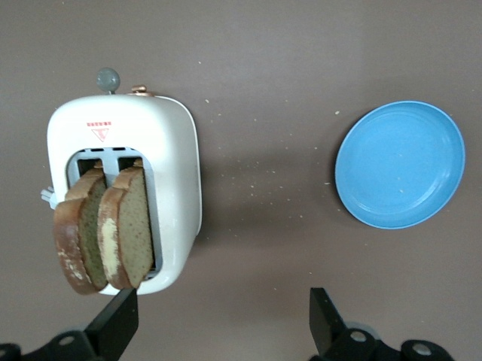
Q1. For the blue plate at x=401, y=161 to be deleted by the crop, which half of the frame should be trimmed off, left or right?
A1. Right.

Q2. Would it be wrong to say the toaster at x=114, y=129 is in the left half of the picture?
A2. No.

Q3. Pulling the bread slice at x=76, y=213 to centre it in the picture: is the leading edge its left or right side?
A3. Right.

